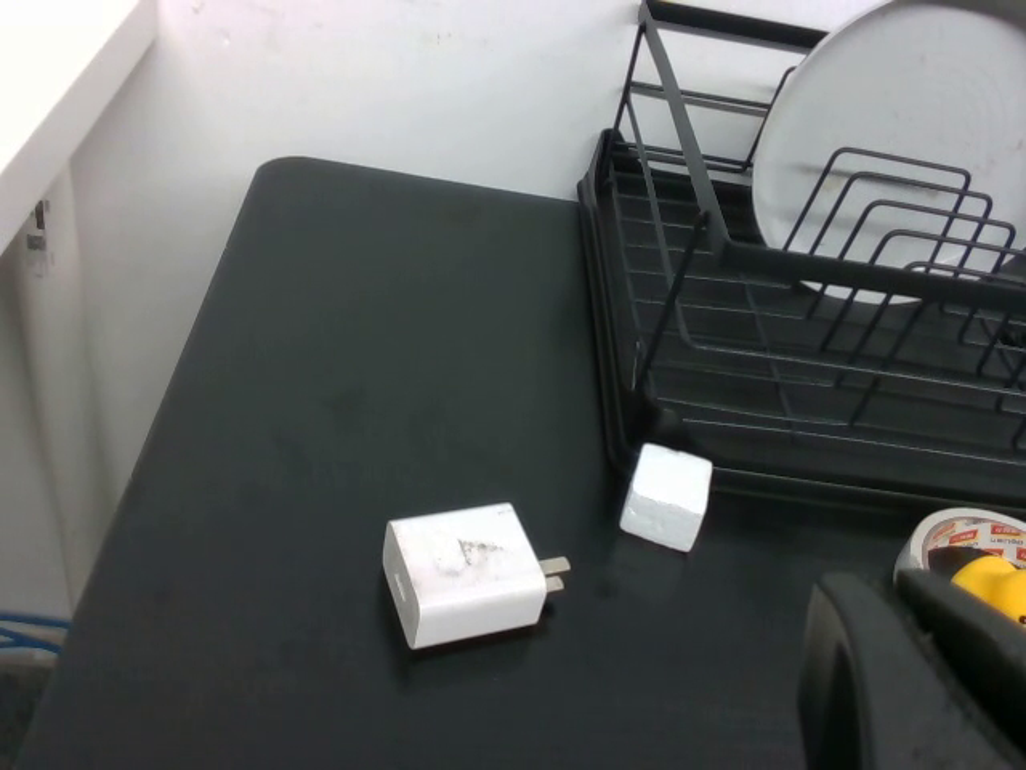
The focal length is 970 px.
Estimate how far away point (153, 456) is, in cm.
43.5
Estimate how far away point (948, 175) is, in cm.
59.7
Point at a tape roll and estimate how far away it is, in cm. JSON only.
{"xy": [970, 528], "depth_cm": 47.9}
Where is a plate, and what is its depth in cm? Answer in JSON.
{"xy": [917, 84], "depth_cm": 56.5}
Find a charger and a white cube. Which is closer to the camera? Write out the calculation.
Charger: pixel (465, 573), depth ≈ 37.9 cm
White cube: pixel (667, 496), depth ≈ 42.3 cm
Comparison: 37.9 < 42.3
Answer: charger
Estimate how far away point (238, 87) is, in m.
0.684
